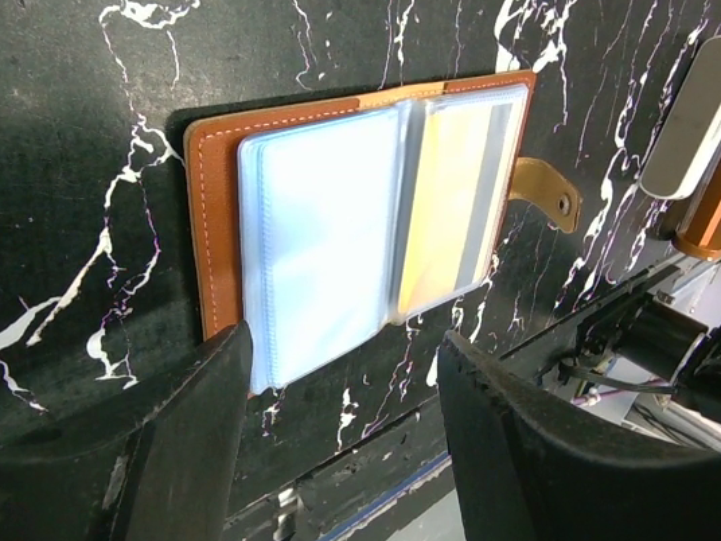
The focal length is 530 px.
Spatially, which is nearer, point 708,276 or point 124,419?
point 124,419

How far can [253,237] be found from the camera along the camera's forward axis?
0.508ft

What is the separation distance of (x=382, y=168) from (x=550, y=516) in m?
0.13

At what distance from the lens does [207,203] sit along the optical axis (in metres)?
0.14

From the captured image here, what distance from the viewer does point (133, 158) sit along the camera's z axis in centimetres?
13.1

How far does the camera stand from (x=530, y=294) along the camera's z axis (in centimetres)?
33.8

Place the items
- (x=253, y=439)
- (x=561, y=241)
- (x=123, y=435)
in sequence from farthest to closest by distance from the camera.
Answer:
(x=561, y=241) → (x=253, y=439) → (x=123, y=435)

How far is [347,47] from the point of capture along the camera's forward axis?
0.522ft

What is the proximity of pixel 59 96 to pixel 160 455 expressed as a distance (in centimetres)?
8.4

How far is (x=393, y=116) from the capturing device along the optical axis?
0.565 ft

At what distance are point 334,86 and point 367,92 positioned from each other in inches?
0.58

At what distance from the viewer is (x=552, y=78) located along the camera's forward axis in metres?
0.24

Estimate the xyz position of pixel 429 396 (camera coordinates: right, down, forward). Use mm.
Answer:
(40, 74, 311)

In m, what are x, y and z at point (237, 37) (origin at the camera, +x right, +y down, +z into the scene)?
(-0.032, -0.060, 0.135)

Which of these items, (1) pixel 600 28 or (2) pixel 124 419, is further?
(1) pixel 600 28

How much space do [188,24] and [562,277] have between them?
12.03 inches

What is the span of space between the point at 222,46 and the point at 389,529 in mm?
333

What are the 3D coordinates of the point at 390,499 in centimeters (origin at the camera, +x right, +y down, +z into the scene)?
(1.9, 14.7, 33.9)

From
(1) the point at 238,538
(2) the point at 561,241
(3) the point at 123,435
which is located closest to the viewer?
(3) the point at 123,435

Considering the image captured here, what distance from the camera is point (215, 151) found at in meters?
0.14

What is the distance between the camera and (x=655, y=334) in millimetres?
473

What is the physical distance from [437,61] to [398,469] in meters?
0.24

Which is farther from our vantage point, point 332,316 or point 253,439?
point 253,439
